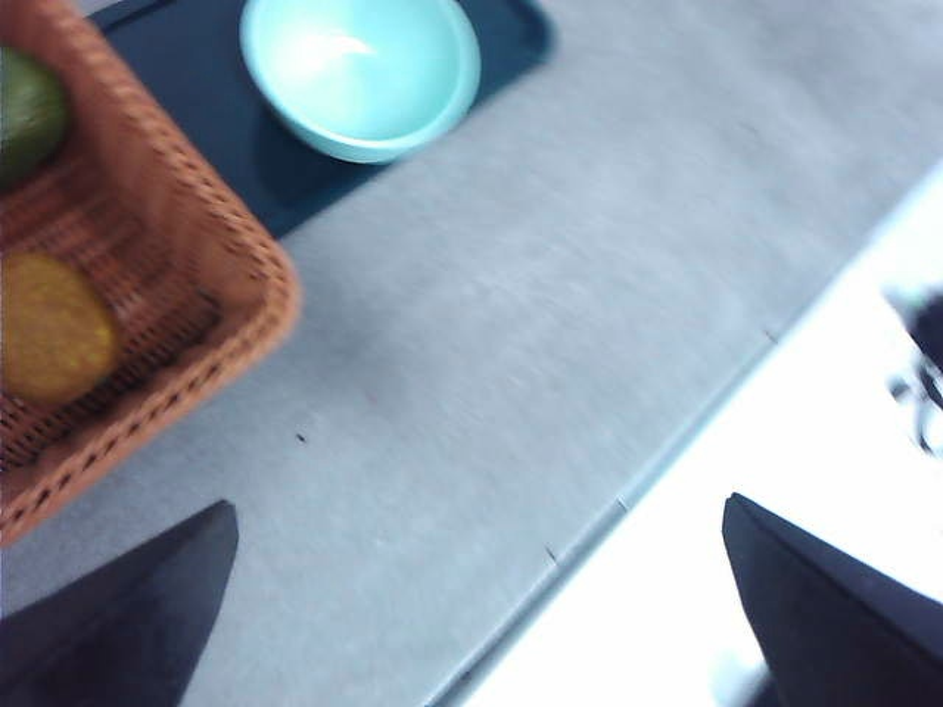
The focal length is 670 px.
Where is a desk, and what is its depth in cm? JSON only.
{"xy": [590, 293], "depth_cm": 43.4}
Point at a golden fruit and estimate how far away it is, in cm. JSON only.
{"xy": [53, 327], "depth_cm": 29.4}
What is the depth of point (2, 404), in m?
0.323
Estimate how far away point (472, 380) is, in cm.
39.9
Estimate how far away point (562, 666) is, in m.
0.374
